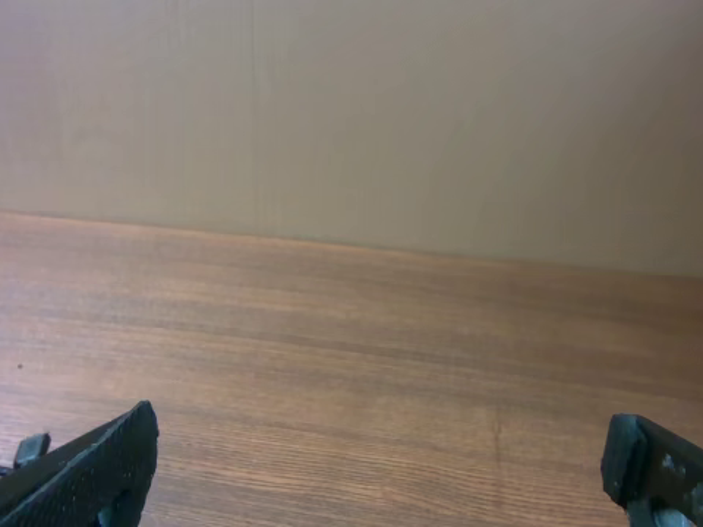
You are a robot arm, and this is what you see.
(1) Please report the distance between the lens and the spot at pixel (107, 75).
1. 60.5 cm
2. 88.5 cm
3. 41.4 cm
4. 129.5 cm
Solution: 1
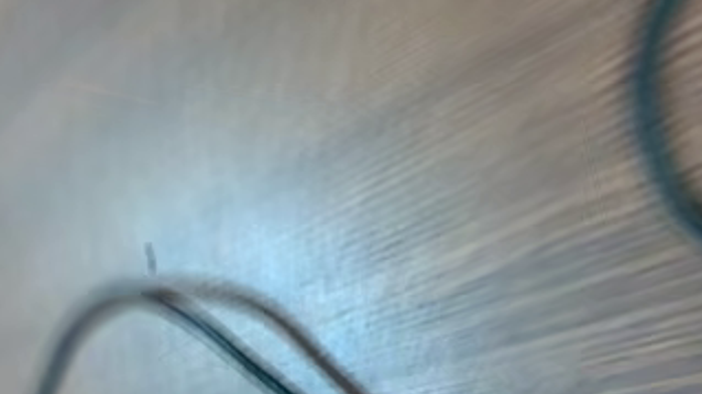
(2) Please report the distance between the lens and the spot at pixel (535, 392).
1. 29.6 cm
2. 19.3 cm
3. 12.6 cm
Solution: 2
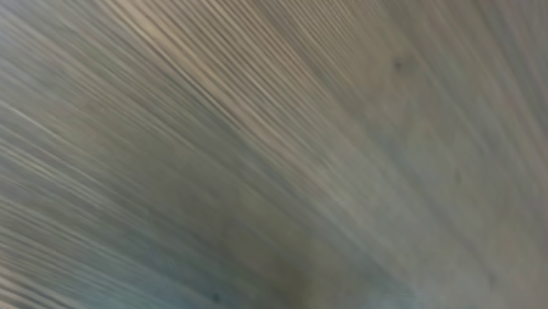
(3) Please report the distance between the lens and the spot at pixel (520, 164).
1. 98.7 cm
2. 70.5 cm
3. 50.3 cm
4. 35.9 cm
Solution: 4
